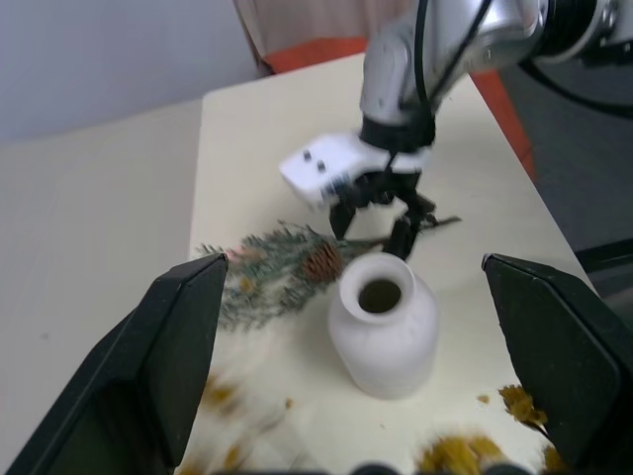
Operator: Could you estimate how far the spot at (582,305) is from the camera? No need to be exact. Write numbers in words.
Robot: Seven centimetres.
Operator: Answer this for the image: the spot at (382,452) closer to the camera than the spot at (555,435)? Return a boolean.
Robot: False
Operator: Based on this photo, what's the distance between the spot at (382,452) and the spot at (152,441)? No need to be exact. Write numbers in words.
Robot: Twenty-seven centimetres.
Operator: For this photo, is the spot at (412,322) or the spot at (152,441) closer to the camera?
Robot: The spot at (152,441).
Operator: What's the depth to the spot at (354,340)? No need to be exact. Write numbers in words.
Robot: Twenty-four centimetres.
